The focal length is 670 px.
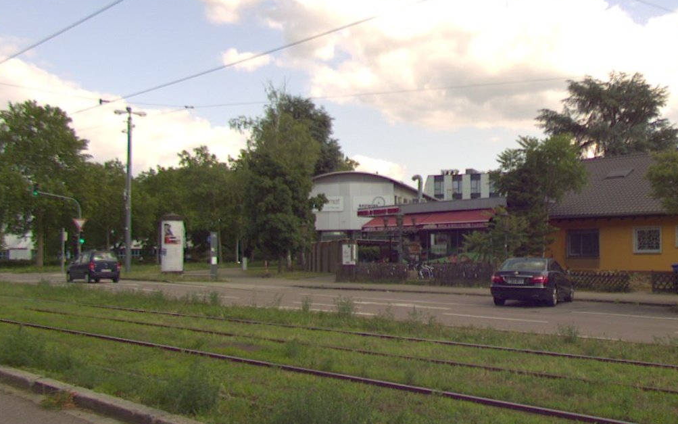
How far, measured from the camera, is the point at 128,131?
4710cm

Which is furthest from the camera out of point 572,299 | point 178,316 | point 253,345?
point 572,299

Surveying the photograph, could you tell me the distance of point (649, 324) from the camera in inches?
562

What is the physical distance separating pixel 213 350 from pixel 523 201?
23494 mm

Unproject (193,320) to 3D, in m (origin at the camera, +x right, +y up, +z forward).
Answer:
(-3.15, -2.36, 15.70)

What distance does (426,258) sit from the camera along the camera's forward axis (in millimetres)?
38053

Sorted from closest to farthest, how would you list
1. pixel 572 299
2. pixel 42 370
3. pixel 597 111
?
pixel 42 370, pixel 572 299, pixel 597 111

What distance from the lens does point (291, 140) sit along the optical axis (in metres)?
52.3

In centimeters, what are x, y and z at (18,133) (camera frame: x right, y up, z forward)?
(-3425, 821, 8063)

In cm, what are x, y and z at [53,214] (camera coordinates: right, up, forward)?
(-2993, -26, 7807)

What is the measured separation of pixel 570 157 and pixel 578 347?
24.1 metres

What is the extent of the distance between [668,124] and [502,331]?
55428 mm

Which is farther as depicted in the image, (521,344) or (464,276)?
(464,276)

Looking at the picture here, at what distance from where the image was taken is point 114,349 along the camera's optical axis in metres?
11.2

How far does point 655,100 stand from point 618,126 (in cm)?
530

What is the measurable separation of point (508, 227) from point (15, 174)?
6373cm

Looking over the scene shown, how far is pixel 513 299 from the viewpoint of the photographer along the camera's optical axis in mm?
18694

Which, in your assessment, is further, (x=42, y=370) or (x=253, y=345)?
(x=253, y=345)

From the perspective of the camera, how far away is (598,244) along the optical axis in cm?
3772

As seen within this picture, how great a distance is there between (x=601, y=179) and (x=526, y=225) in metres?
11.3

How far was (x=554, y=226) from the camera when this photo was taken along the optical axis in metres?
34.9

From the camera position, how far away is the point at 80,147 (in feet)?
271
